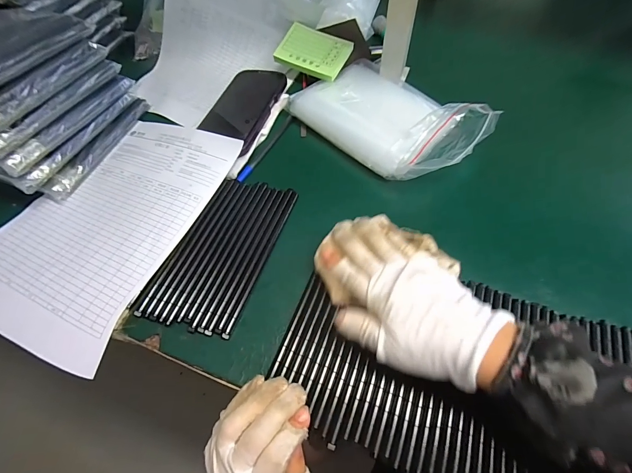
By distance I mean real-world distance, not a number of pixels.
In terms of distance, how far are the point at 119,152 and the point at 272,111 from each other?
213mm

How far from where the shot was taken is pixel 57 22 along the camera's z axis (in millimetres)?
385

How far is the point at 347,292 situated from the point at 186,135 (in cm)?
30.4

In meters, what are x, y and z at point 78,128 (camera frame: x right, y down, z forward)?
(-0.294, -0.134, 0.409)

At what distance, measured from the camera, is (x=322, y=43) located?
1.571 ft

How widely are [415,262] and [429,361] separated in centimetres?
8.5

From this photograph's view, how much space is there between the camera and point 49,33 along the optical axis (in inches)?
14.85

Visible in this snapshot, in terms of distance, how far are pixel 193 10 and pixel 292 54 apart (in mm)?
162

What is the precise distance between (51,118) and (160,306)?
26.0 cm

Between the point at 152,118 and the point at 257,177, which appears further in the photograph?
the point at 152,118

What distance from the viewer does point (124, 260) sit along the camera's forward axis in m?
0.343

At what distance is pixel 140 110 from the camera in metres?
0.484

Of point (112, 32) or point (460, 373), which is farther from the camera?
point (112, 32)

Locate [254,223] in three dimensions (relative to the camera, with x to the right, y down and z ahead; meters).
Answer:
(-0.068, -0.015, 0.362)

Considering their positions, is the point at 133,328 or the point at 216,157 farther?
the point at 216,157

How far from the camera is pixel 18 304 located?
32.9 cm

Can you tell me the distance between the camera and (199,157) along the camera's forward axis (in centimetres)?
40.4

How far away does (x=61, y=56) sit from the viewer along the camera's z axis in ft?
1.261

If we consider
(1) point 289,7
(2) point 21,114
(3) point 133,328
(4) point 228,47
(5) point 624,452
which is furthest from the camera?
(4) point 228,47

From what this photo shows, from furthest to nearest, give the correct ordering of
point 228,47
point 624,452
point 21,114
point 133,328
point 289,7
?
point 228,47 > point 289,7 > point 21,114 > point 133,328 > point 624,452

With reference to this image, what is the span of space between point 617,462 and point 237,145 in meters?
0.406

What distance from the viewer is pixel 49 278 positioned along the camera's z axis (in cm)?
34.0

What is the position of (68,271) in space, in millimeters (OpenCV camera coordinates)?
(-257, 37, 343)
